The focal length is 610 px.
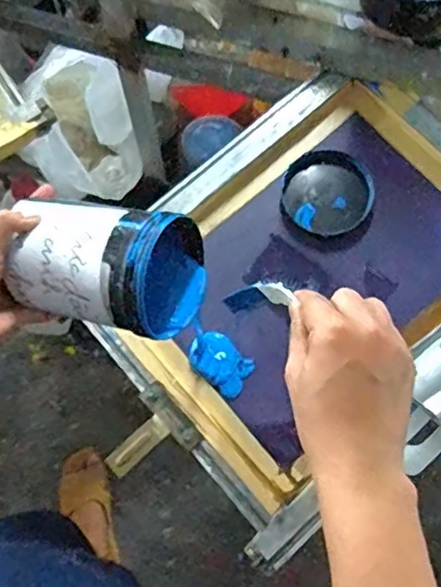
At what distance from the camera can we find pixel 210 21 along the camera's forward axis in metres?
0.770

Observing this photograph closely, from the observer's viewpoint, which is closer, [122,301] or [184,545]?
[122,301]

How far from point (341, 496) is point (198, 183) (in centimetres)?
49.0

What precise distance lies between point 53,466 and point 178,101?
854 mm

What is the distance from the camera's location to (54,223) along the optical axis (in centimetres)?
52.8

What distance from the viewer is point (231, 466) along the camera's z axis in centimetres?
68.0

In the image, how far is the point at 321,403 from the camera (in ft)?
1.226

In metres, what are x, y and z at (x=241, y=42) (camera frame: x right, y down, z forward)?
(0.027, -0.326, 0.780)

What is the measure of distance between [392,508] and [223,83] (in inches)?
25.88

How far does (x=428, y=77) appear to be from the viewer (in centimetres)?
74.8

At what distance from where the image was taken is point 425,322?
2.327ft

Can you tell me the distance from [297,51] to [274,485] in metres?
0.532

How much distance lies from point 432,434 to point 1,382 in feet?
3.622

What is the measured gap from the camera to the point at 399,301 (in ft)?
2.367

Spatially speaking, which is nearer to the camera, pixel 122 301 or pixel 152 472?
pixel 122 301

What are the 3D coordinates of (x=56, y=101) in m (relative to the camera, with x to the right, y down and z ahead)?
(-0.394, -0.464, 1.465)

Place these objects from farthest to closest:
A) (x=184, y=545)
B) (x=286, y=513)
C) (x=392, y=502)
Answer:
(x=184, y=545)
(x=286, y=513)
(x=392, y=502)

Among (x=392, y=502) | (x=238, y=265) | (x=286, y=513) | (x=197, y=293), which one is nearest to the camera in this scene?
(x=392, y=502)

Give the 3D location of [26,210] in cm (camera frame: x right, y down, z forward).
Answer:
(-16.8, -7.3, 53.5)

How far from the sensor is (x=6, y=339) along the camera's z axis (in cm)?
149.8

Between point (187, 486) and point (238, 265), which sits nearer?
point (238, 265)

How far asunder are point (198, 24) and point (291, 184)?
9.64 inches

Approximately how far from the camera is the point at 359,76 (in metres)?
0.775
